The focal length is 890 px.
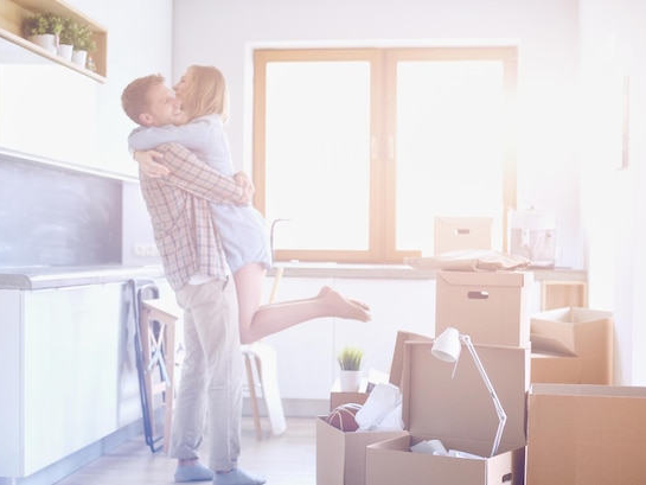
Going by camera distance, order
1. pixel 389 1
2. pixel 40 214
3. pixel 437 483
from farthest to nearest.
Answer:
1. pixel 389 1
2. pixel 40 214
3. pixel 437 483

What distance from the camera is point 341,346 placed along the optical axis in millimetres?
4903

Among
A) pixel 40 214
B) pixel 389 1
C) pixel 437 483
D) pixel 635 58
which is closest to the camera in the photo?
pixel 437 483

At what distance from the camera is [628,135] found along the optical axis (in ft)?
11.4

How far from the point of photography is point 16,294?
3114 millimetres

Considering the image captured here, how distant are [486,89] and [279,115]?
128cm

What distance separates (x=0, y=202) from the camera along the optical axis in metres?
3.87

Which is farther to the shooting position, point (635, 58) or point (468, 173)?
point (468, 173)

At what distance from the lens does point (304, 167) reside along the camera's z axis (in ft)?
18.2

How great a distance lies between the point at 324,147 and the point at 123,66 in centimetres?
143

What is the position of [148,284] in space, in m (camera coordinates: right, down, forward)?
(-0.82, 0.19, 4.18)

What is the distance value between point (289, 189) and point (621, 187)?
233 cm

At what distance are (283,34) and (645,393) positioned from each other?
375 centimetres

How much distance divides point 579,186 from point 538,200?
24 centimetres

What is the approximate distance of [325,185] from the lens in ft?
18.1

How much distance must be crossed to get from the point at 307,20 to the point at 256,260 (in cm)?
232

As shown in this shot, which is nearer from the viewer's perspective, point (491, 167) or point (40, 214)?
point (40, 214)

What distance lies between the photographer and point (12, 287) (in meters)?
3.11

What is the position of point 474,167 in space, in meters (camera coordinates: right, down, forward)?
(0.92, -0.45, 5.40)

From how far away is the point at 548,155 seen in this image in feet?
16.9

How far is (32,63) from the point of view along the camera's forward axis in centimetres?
354

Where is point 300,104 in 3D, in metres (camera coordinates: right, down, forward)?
(-0.14, -0.85, 5.54)

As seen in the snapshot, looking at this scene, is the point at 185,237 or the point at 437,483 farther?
the point at 185,237
